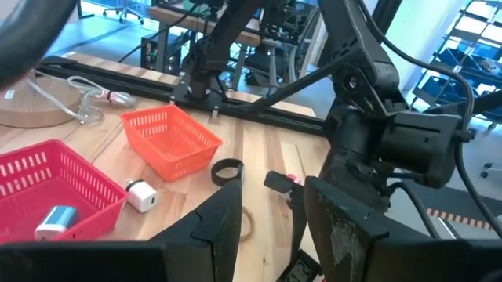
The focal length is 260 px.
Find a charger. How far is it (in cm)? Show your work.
Location: (143, 196)
Opposite edges: (127, 184), (154, 206)
Span in pixels = √((154 - 127)² + (206 - 184)²) = 35 px
True span ≈ 4.7 cm
Distance = focal length · true span / span in pixels = 260 · 4.7 / 35 = 34.9 cm
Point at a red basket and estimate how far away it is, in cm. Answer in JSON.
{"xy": [176, 145], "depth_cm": 49.6}
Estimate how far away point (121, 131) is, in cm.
48.9
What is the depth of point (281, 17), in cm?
202.2
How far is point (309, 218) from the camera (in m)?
0.098
